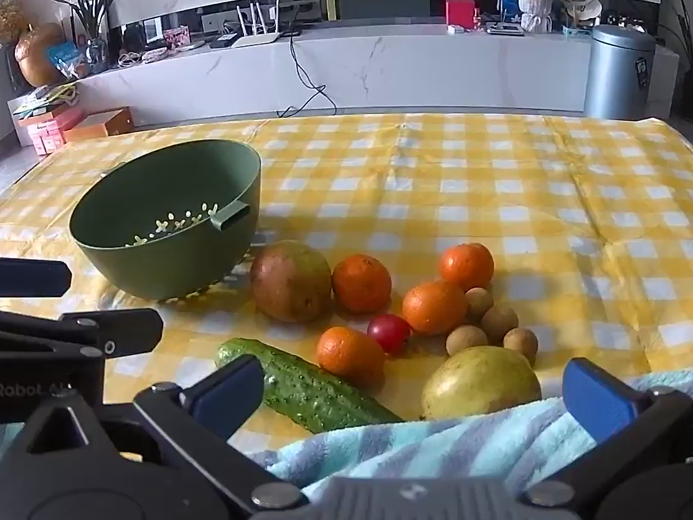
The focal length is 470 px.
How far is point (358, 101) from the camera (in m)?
1.860
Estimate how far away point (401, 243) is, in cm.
44.0
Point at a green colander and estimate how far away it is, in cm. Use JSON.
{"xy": [174, 179], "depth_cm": 46.5}
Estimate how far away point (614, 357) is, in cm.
31.7
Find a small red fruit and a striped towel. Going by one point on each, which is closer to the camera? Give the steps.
Small red fruit: at (385, 329), depth: about 32.5 cm
Striped towel: at (523, 444), depth: about 16.2 cm
Comparison: 16.2 < 32.5
Closer to the camera: striped towel
